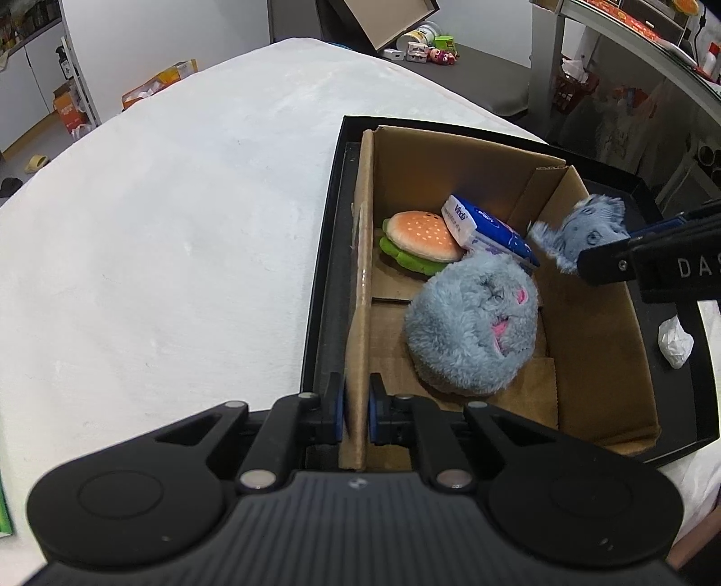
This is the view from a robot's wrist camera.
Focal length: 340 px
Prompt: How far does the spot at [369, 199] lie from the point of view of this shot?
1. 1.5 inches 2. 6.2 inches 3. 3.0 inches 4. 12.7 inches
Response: 2

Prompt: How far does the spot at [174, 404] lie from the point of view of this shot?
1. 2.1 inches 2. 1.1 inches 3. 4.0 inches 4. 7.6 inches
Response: 4

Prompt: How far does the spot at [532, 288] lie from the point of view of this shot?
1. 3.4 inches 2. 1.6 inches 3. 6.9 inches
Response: 3

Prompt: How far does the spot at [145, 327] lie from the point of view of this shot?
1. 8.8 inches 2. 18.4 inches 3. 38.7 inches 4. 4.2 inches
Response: 1

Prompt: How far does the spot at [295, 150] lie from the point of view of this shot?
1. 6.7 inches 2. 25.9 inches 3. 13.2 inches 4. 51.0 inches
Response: 3

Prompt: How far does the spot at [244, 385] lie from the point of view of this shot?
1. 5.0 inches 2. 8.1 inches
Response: 2

